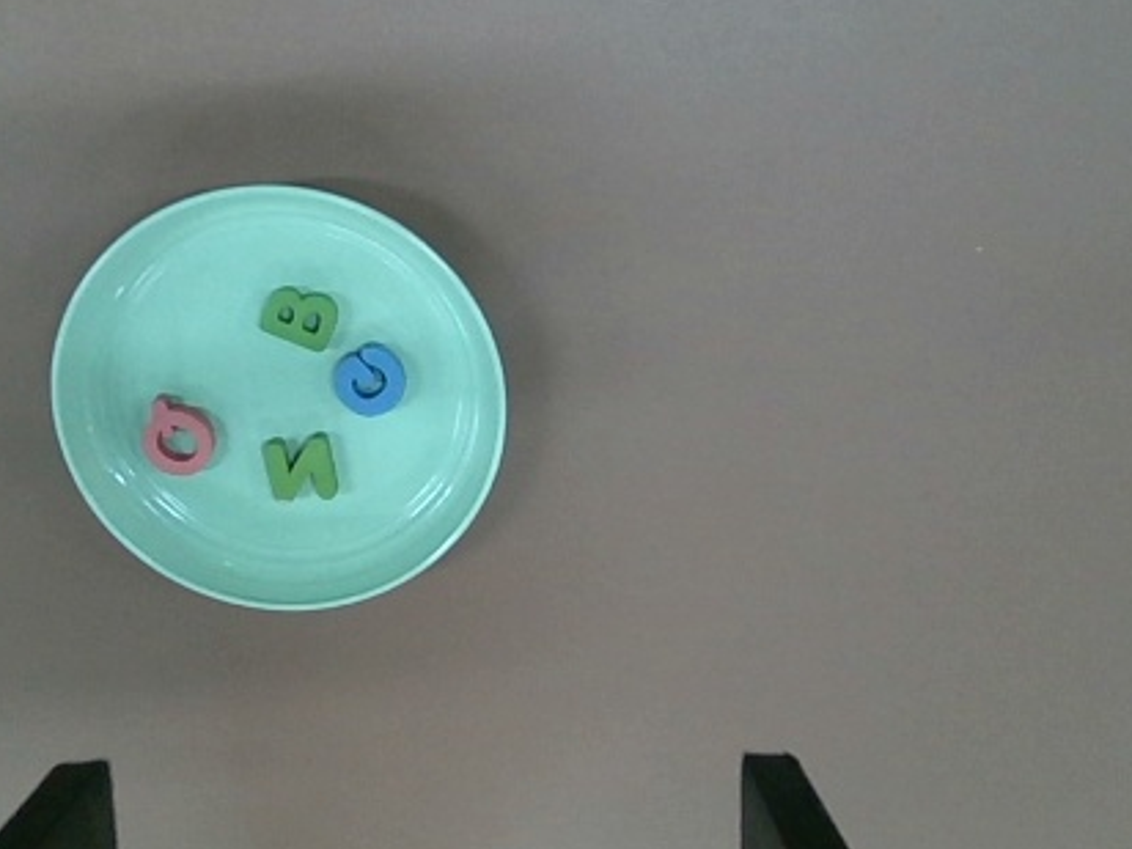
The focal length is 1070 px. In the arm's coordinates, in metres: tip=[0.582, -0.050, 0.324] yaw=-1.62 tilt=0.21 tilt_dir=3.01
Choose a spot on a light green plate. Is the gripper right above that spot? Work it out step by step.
Light green plate: pixel (413, 512)
Spot straight below the gripper: (476, 303)
Error right in the picture ≈ -0.032 m
Error up in the picture ≈ -0.106 m
Picture right, in the arm's axes = (cos(yaw), sin(yaw)) = (cos(-1.62), sin(-1.62)) = (-0.049, -0.999)
Picture up, in the arm's axes = (-sin(yaw), cos(yaw)) = (0.999, -0.049)
Move = error right × picture right + error up × picture up = -0.032 × (-0.049, -0.999) + (-0.106) × (0.999, -0.049) = (-0.104, 0.037) m
Target = tip + move = (0.582, -0.050) + (-0.104, 0.037) = (0.478, -0.013) m
Length of the move = √((-0.104)² + 0.037²) = 0.110 m
Lined up (within 0.02 m)? 0.110 ≥ 0.02, so no
